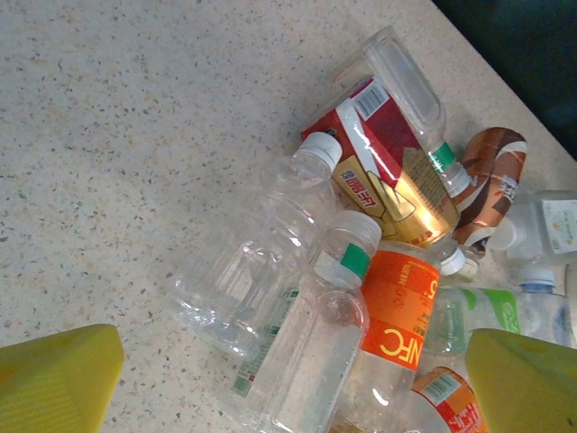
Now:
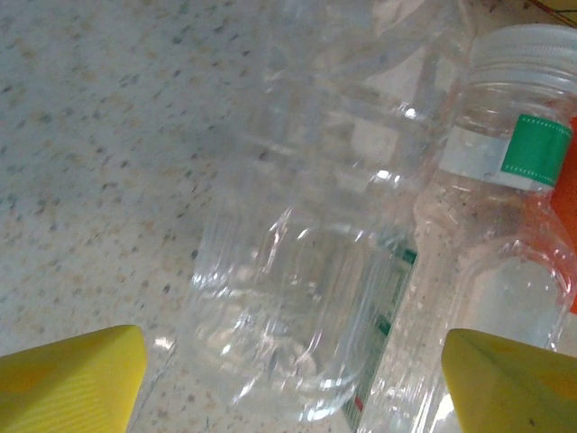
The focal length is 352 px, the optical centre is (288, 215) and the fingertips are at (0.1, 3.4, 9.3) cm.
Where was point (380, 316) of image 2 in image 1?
[273, 326]
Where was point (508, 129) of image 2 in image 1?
[345, 248]
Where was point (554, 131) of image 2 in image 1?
[363, 254]
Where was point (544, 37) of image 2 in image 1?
[361, 217]
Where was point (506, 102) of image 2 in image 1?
[345, 237]
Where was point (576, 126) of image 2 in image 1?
[372, 257]
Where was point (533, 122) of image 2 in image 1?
[354, 247]
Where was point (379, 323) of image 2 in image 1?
[272, 330]
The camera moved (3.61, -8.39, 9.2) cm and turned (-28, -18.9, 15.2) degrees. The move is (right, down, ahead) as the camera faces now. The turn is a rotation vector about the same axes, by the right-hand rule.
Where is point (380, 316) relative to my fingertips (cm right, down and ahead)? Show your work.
Match in image 1: (273, 326)
Lens distortion: small
With the camera's turn undone = (273, 326) rotated by (28, 18.9, -15.2) degrees = (399, 135)
Disparity in y = 135 − 316 = -181 px
Pixels from centre = 135 − 215 = -80 px
Depth = (focal length × move down − pixels from centre × move ahead) / disparity = (352 × (-8.39) − (-80) × 9.2) / (-181) = (-2953.28 − (-736)) / (-181) = -2217.28 / (-181) = 12.3 cm
Right of the camera = (x − centre x) × depth / focal length = (380 − 288) × 12.3 / 352 = 3.2 cm
Down from the camera = (y − centre y) × depth / focal length = (316 − 215) × 12.3 / 352 = 3.5 cm
From the fingertips = (right, down, depth) − fingertips = (3.2, 3.5, 12.3) − (0.1, 3.4, 9.3) = (3.1, 0.1, 3.0) cm
Between the fingers? no
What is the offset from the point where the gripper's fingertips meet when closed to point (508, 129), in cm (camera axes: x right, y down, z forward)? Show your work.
Match in image 1: (345, 248)
Lens distortion: small
With the camera's turn undone = (345, 248) rotated by (28, 18.9, -15.2) degrees = (472, 22)
Disparity in y = 22 − 129 = -107 px
Pixels from centre = 22 − 215 = -193 px
Depth = (focal length × move down − pixels from centre × move ahead) / disparity = (352 × (-8.39) − (-193) × 9.2) / (-107) = (-2953.28 − (-1775.6)) / (-107) = -1177.68 / (-107) = 11.0 cm
Right of the camera = (x − centre x) × depth / focal length = (508 − 288) × 11.0 / 352 = 6.9 cm
Down from the camera = (y − centre y) × depth / focal length = (129 − 215) × 11.0 / 352 = -2.7 cm
From the fingertips = (right, down, depth) − fingertips = (6.9, -2.7, 11.0) − (0.1, 3.4, 9.3) = (6.8, -6.1, 1.7) cm
Between the fingers? no
